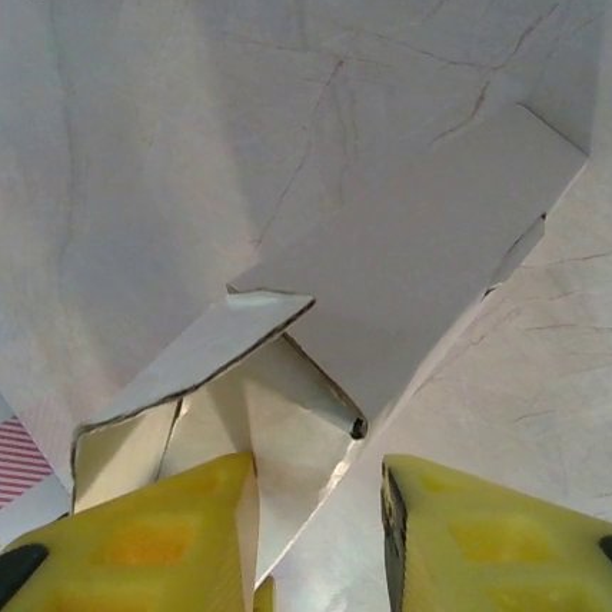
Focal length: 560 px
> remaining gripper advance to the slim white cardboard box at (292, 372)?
0.007 m
